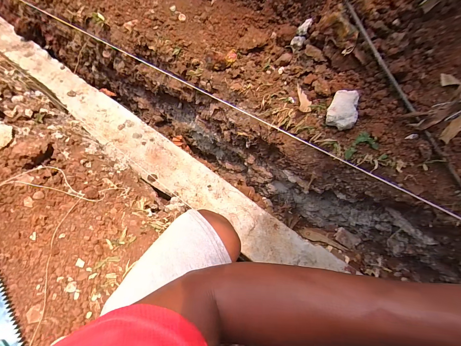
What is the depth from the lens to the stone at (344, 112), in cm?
63.4
